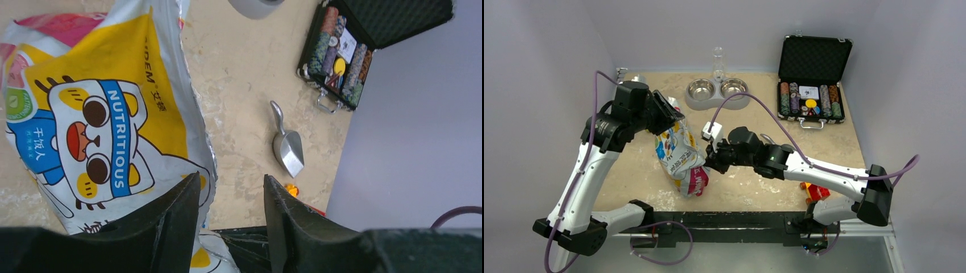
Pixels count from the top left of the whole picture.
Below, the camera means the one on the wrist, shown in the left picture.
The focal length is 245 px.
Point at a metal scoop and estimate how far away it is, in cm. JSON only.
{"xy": [287, 145], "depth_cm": 61.2}
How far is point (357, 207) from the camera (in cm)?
79.7
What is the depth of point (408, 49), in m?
0.76
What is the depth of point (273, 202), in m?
0.10
